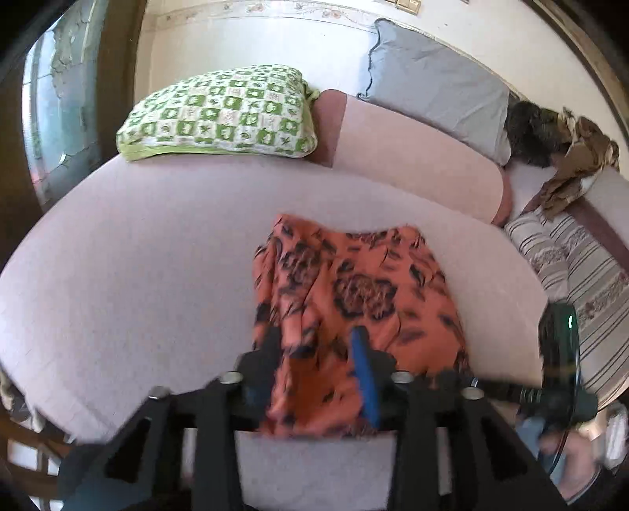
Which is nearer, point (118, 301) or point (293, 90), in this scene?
point (118, 301)

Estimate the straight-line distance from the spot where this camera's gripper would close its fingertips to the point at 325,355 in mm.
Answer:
76

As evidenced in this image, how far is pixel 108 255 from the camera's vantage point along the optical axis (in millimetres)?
249

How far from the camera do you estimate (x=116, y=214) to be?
0.306 m

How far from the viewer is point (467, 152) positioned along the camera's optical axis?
60.2cm

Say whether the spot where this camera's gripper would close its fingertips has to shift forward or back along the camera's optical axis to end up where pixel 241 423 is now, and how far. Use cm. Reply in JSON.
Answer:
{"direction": "back", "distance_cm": 6.3}

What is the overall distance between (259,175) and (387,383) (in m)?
0.492

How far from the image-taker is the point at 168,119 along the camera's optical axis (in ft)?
1.296

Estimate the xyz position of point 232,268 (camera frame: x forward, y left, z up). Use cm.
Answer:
(28.7, 9.8, 0.1)

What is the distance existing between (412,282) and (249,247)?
0.702 feet

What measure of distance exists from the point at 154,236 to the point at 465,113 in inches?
35.22

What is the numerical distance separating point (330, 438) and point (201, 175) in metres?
0.501

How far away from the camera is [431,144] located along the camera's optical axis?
1.973ft

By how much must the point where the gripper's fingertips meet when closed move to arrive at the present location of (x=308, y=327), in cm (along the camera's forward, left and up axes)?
(7.0, 0.3, -1.4)

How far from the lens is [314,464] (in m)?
0.151

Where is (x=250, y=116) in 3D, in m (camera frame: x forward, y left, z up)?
(0.460, 0.142, 0.348)

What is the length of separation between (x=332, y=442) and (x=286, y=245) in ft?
0.702

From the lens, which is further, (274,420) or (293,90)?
(293,90)

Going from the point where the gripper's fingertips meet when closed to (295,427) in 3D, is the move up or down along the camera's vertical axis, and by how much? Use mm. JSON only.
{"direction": "down", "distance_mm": 90}

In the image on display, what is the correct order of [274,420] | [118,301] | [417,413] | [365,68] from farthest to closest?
1. [365,68]
2. [118,301]
3. [274,420]
4. [417,413]

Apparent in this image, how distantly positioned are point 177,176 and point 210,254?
264 millimetres

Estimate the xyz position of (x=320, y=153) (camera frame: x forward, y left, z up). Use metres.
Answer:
(0.636, -0.023, 0.333)

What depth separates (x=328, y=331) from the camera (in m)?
0.208

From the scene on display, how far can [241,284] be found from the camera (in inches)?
10.71

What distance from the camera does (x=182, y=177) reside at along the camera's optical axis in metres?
0.420

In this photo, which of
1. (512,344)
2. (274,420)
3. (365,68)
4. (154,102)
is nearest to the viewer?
(274,420)

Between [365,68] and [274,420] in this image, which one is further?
[365,68]
